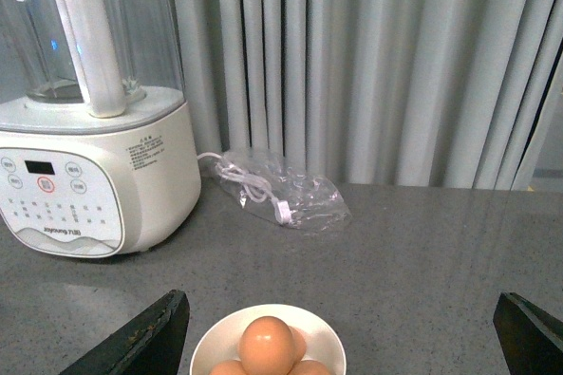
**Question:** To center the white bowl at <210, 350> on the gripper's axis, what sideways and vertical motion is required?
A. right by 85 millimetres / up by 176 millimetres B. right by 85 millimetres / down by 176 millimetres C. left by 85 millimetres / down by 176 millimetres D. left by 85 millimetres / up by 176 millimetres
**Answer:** C. left by 85 millimetres / down by 176 millimetres

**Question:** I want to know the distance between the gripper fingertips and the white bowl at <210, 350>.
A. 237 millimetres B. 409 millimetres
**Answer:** A. 237 millimetres

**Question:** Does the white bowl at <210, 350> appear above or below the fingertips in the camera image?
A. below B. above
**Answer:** A. below

